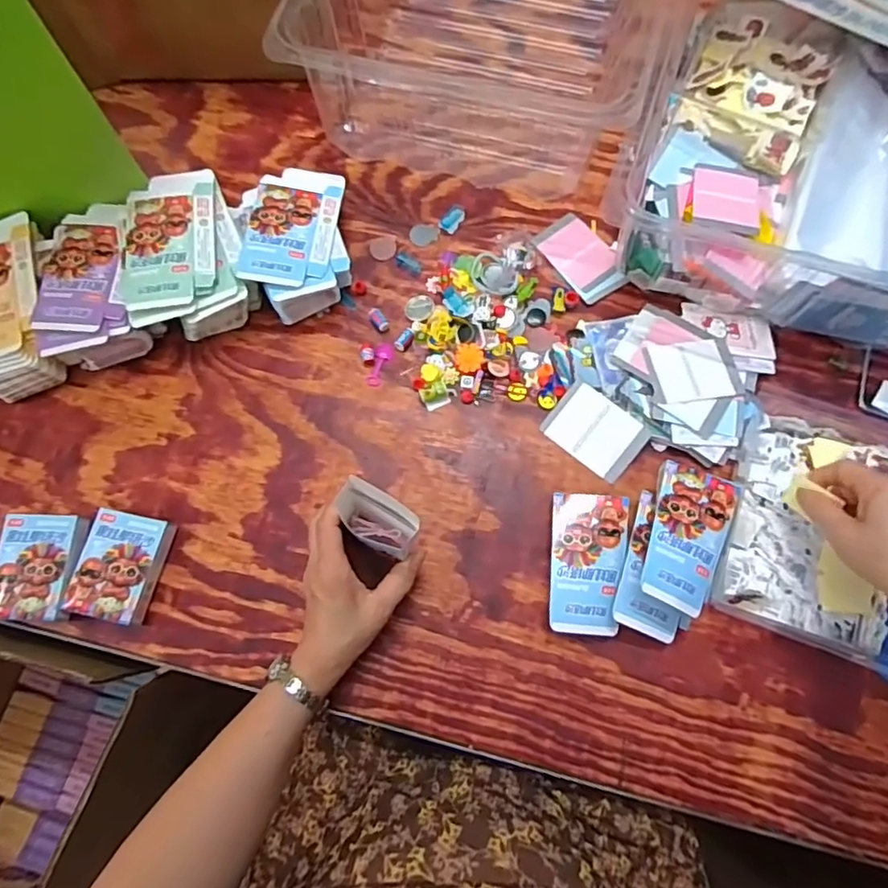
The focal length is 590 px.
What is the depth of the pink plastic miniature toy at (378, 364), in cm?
59.7
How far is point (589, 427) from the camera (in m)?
0.568
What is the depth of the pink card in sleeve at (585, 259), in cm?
63.2
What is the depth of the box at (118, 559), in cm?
52.9
